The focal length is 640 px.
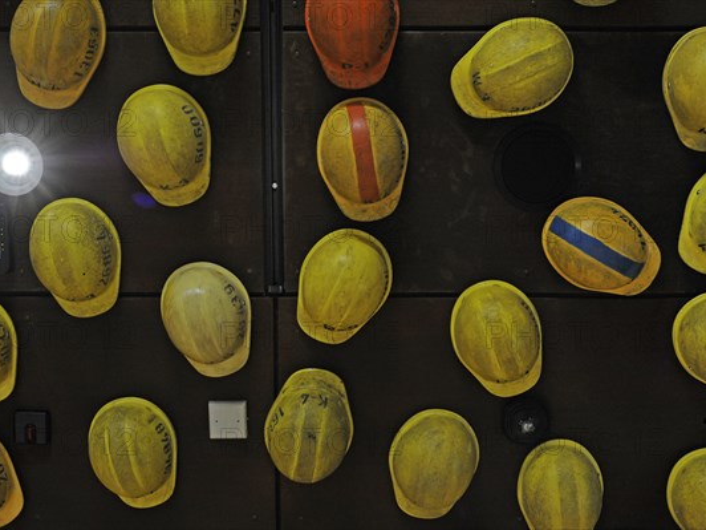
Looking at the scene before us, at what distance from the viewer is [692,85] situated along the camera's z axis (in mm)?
1582

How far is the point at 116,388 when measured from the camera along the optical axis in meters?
1.80

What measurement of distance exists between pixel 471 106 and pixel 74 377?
4.33 feet

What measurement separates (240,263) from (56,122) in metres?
0.63

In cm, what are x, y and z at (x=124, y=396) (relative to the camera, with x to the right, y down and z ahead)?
(-64, 37, 180)

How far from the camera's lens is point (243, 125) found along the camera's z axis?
67.8 inches

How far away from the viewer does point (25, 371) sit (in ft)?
5.88

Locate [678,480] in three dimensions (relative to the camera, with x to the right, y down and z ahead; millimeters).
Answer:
(892, 589, 1762)

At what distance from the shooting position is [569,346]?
1.78 m

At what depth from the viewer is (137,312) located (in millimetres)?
1771

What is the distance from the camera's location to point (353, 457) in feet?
5.92

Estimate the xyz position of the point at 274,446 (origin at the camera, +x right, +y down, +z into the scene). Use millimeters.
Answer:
(-202, 464, 1637)

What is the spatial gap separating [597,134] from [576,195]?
18 cm

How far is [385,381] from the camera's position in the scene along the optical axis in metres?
1.79

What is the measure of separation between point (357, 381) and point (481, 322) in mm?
395

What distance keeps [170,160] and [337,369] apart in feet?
2.34

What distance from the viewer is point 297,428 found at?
5.27 ft

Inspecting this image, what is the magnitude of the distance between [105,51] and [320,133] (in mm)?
622
